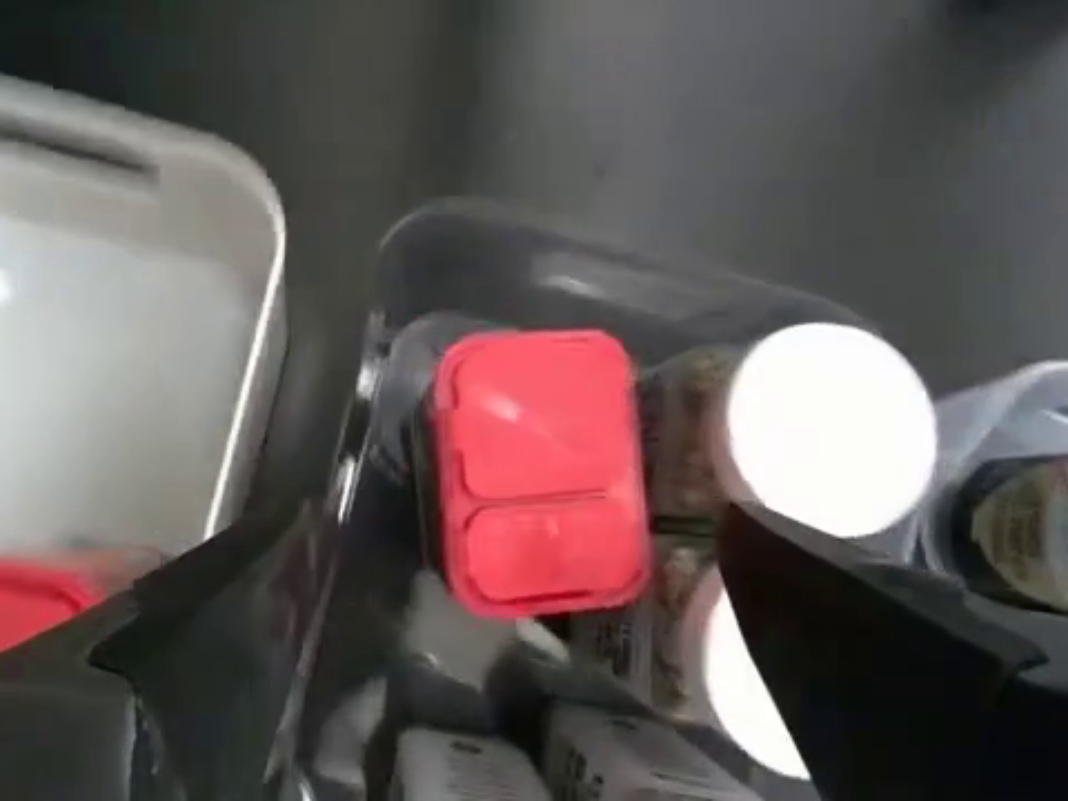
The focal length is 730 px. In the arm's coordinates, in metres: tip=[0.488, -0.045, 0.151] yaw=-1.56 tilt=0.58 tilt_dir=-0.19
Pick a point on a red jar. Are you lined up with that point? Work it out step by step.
Red jar: pixel (537, 466)
Where the gripper would land: (469, 541)
Gap right in the image ≈ 0.015 m
Gap up in the image ≈ 0.017 m
Image right, in the arm's axes = (cos(yaw), sin(yaw)) = (cos(-1.56), sin(-1.56)) = (0.011, -1.000)
Image up, in the arm's axes = (-sin(yaw), cos(yaw)) = (1.000, 0.011)
Move = gap right * image right + gap up * image up = 0.015 * (0.011, -1.000) + 0.017 * (1.000, 0.011) = (0.017, -0.015) m
New position = tip + move = (0.488, -0.045) + (0.017, -0.015) = (0.505, -0.060) m
Length of the move = sqrt(0.017^2 + (-0.015)^2) = 0.023 m
Lined up (within 0.02 m)? 0.023 >= 0.02, so no
